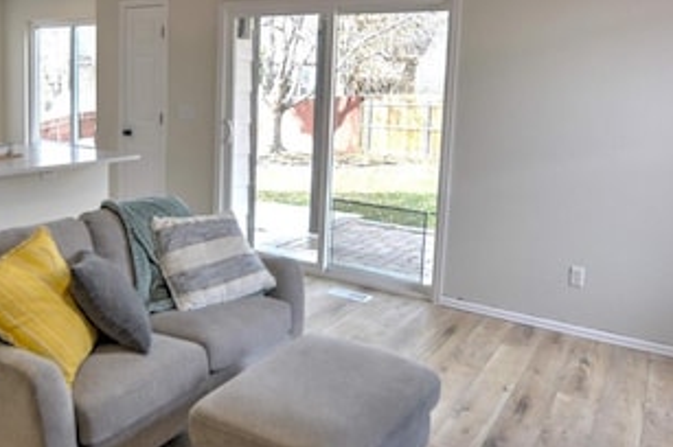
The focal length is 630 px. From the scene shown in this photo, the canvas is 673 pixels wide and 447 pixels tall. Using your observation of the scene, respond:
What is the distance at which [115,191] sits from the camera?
215 inches

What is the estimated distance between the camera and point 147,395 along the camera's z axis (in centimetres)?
212

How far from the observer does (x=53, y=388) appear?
180 centimetres

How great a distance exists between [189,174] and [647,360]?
3.32 meters

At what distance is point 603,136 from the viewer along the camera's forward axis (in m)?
3.76

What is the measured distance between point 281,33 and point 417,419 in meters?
3.23

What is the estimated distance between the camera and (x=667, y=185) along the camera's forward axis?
12.1ft

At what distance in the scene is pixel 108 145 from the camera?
546 centimetres

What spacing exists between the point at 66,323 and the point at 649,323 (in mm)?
3162

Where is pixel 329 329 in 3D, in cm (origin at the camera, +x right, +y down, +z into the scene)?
(-7, 60, 383)

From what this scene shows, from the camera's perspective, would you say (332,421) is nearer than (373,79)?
Yes

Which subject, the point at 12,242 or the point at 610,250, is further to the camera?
the point at 610,250

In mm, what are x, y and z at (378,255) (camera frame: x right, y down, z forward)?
(266, 204, 4674)

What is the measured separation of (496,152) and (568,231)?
603 mm

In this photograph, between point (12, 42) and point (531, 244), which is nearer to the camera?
point (531, 244)

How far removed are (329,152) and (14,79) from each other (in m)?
4.33

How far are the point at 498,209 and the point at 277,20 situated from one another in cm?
207

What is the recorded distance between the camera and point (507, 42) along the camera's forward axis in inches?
152

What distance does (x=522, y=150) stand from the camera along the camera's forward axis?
13.0 ft

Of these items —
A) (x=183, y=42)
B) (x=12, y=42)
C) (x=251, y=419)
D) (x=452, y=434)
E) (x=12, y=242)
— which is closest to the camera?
(x=251, y=419)

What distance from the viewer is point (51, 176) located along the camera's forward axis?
4.02 metres

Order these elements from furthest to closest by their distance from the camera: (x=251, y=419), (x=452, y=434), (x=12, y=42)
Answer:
1. (x=12, y=42)
2. (x=452, y=434)
3. (x=251, y=419)

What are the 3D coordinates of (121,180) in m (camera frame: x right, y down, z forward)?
(-1.93, -0.39, 5.41)
